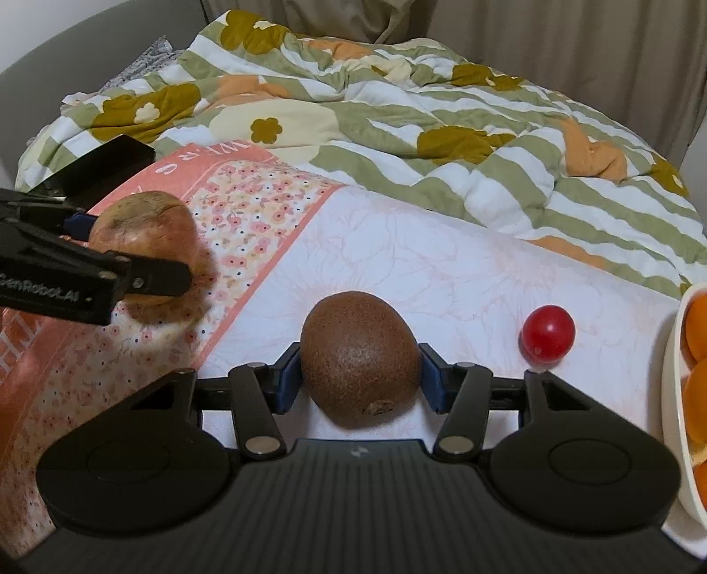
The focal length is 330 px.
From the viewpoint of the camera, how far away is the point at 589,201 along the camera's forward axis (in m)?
0.534

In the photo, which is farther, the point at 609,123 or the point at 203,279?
the point at 609,123

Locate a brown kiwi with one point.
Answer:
(360,358)

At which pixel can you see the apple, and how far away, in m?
(146, 239), 0.141 m

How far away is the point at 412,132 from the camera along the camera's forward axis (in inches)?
23.63

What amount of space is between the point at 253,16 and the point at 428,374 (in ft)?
3.774

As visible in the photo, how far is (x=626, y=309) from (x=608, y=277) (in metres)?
0.037

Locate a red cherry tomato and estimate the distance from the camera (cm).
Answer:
(548, 334), 14.9 cm

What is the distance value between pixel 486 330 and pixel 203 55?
3.528ft

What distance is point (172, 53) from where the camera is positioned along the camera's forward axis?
943mm

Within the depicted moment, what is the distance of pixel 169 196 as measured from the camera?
0.536 ft

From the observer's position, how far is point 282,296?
0.189 m

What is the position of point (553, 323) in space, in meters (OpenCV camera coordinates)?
(0.102, 0.027, 0.149)

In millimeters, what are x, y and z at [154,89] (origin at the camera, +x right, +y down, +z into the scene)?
(-596, -533, 720)

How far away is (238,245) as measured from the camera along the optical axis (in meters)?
0.212

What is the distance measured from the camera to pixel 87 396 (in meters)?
0.143

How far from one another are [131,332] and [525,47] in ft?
4.412

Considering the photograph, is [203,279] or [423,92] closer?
[203,279]

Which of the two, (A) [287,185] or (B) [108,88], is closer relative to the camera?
(A) [287,185]

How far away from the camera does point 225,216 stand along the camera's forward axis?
0.229 metres
